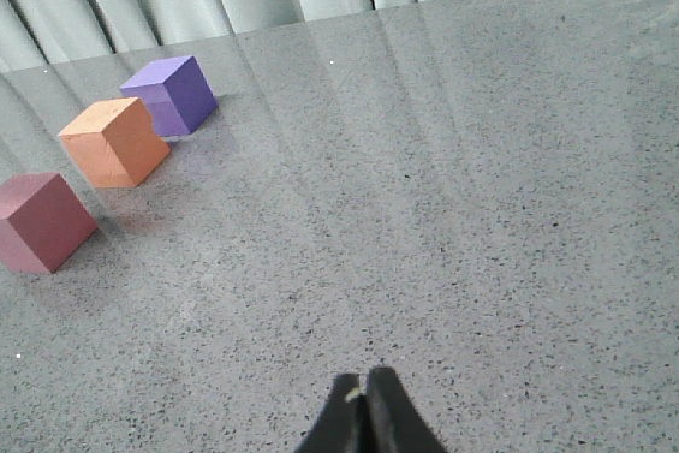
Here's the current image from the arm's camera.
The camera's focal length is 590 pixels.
Relative to the photo, should the orange cube at (x=111, y=142) be pushed down or up so it arrives at the pink cube at (x=36, y=222)? Down.
Considering only horizontal position, should the purple cube at (x=172, y=88) be moved right or left to be centred in the frame? Right.
In comparison with the purple cube at (x=172, y=88), is the pink cube at (x=36, y=222) positioned left or right in the photo? Left.
Is the orange cube at (x=111, y=142) too wide relative to a 12 cm gripper opening? No.
